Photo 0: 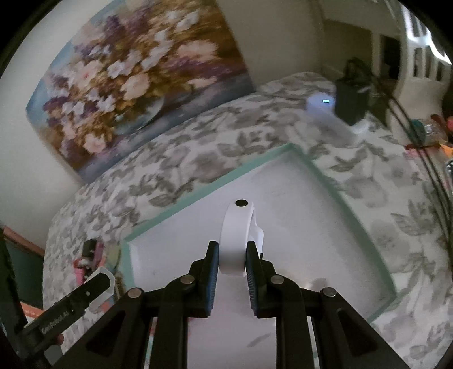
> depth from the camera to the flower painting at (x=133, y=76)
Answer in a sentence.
The flower painting at (x=133, y=76) sits 26.9 centimeters from the camera.
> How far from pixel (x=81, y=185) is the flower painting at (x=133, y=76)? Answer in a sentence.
The actual distance between the flower painting at (x=133, y=76) and pixel (x=81, y=185) is close to 49.5 centimeters.
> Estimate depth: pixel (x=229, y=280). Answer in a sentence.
From where the picture was taken, pixel (x=229, y=280) is about 18.4 centimeters away.
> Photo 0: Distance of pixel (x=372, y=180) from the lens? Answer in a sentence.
Measured from the camera, pixel (x=372, y=180) is 17.7 centimeters away.
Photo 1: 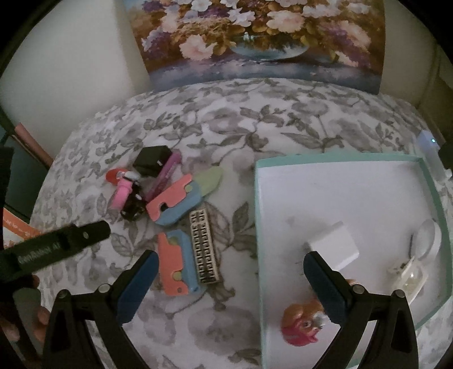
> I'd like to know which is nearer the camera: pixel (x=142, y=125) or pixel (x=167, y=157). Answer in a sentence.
In the depth comparison of pixel (x=142, y=125) and pixel (x=167, y=157), the closer one is pixel (x=167, y=157).
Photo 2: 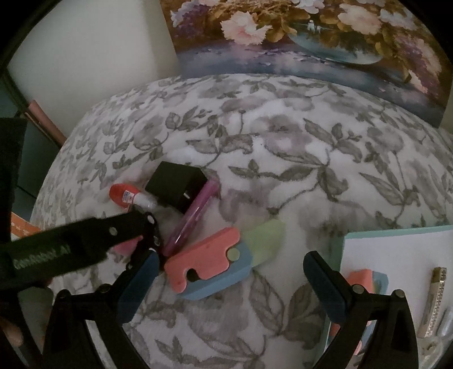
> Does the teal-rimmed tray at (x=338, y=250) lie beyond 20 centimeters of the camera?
no
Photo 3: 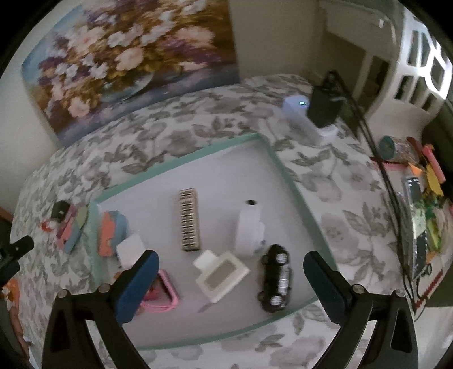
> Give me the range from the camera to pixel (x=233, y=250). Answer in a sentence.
Pixel (x=233, y=250) is at a depth of 20.2 centimeters.
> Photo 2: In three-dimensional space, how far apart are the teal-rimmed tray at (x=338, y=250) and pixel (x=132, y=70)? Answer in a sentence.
The direct distance between the teal-rimmed tray at (x=338, y=250) and pixel (x=132, y=70) works out to 61.1 centimeters.
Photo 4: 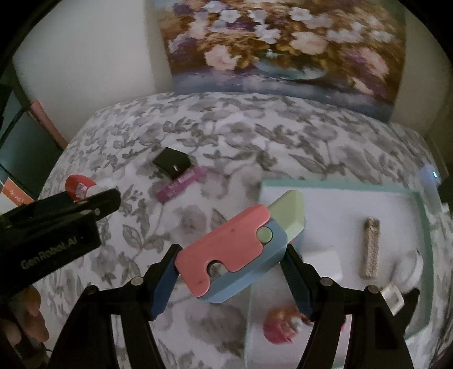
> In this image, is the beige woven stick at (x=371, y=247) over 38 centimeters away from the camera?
no
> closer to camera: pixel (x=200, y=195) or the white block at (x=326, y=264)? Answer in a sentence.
Of pixel (x=200, y=195) and the white block at (x=326, y=264), the camera is closer to the white block at (x=326, y=264).
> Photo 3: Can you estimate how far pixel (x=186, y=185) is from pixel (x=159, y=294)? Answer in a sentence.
From pixel (x=159, y=294) to pixel (x=186, y=185) it is 15.5 centimeters.
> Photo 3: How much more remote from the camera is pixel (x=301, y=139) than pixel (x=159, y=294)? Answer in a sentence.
Along the optical axis, pixel (x=301, y=139) is offset behind pixel (x=159, y=294) by 8.7 centimeters.
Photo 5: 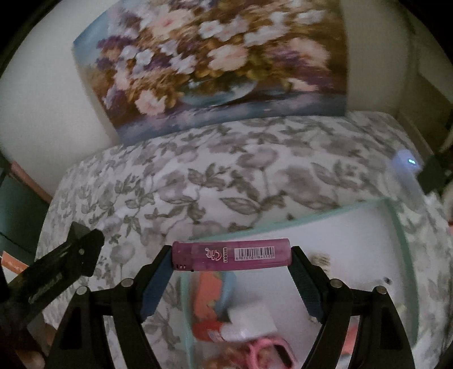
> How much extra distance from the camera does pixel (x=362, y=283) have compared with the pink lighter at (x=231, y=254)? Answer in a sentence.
Compared with the pink lighter at (x=231, y=254), pixel (x=362, y=283) is farther from the lens by 4.4 centimeters.
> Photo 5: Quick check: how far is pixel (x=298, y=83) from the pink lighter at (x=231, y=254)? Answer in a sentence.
Going straight from pixel (x=298, y=83) to the pink lighter at (x=231, y=254) covers 33.4 centimeters.
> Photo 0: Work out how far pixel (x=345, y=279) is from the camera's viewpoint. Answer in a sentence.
In camera coordinates, pixel (x=345, y=279) has a depth of 14.0 centimeters.
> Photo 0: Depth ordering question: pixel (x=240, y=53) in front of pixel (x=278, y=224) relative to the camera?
no
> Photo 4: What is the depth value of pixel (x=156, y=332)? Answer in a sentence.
The estimated depth of pixel (x=156, y=332) from the camera is 16.4 centimeters.
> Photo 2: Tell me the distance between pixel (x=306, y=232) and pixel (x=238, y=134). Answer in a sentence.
As the crow flies, pixel (x=306, y=232) to pixel (x=238, y=134) is 13.2 centimeters.
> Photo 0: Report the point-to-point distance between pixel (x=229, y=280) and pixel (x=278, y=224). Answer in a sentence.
A string stretched from pixel (x=229, y=280) to pixel (x=278, y=224) would measure 8.5 centimeters.
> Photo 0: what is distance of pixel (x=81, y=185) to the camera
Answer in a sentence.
Looking through the camera, pixel (x=81, y=185) is about 50.7 centimeters away.
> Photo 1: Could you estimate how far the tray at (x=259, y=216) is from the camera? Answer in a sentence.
The image puts the tray at (x=259, y=216) at a depth of 16.5 centimeters.
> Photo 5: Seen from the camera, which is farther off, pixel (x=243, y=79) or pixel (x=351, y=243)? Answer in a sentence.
Comparing pixel (x=351, y=243) and pixel (x=243, y=79), the more distant object is pixel (x=243, y=79).
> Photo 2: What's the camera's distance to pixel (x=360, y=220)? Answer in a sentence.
The distance from the camera to pixel (x=360, y=220) is 12.6 centimeters.
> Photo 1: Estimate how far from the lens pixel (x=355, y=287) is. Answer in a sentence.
From the look of it, pixel (x=355, y=287) is 6.1 centimeters from the camera.
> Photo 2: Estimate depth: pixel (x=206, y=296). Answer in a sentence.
The distance between the camera and pixel (x=206, y=296) comes out to 12.2 centimeters.
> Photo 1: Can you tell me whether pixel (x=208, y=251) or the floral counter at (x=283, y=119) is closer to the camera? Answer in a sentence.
Of pixel (x=208, y=251) and the floral counter at (x=283, y=119), the lower depth value goes to pixel (x=208, y=251).
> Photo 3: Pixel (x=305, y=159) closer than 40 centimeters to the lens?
yes
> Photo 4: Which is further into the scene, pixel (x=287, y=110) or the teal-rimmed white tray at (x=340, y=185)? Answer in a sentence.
When pixel (x=287, y=110) and the teal-rimmed white tray at (x=340, y=185) are compared by camera distance, the farther is pixel (x=287, y=110).
